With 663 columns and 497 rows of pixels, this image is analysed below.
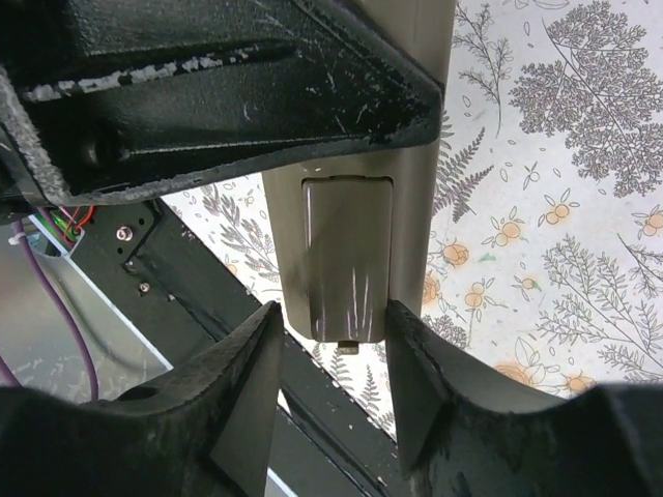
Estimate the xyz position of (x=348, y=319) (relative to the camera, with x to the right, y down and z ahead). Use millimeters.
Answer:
(6, 23, 148)

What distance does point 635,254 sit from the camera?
31.1 cm

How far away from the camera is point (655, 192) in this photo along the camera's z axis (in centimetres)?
30.0

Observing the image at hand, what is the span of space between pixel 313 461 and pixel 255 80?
1.325ft

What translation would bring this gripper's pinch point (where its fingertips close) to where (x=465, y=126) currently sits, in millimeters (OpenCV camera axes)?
(97, -108, 176)

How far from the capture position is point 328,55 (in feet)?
0.287

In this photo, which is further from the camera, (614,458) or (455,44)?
(455,44)

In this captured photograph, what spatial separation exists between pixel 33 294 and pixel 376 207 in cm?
48.5

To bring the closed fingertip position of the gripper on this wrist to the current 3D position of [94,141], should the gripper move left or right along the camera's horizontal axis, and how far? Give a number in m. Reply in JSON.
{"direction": "left", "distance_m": 0.049}

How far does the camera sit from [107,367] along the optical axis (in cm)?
47.0

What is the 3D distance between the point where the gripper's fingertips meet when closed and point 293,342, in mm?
261

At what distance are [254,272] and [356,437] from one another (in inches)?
6.91

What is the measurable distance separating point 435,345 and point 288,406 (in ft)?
1.132

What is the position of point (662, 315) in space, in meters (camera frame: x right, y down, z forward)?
(0.237, 0.048, 0.315)

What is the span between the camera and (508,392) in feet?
0.233

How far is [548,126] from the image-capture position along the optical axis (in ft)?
1.018

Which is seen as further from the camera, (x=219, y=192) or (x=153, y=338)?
(x=153, y=338)

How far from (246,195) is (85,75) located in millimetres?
306

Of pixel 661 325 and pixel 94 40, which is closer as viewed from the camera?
pixel 94 40

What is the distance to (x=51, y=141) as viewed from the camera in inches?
3.27

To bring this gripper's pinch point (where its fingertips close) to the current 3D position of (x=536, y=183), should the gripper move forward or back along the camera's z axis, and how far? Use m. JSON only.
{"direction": "forward", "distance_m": 0.171}

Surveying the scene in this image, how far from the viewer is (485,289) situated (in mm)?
346

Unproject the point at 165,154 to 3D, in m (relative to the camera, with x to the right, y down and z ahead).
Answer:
(-0.036, -0.020, 0.098)

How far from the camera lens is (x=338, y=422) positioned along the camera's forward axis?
40.5 centimetres

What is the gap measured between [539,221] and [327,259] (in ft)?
0.813

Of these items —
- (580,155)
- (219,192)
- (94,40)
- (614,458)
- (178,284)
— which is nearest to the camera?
(614,458)

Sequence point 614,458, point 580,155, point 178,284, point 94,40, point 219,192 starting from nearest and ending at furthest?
point 614,458 < point 94,40 < point 580,155 < point 219,192 < point 178,284
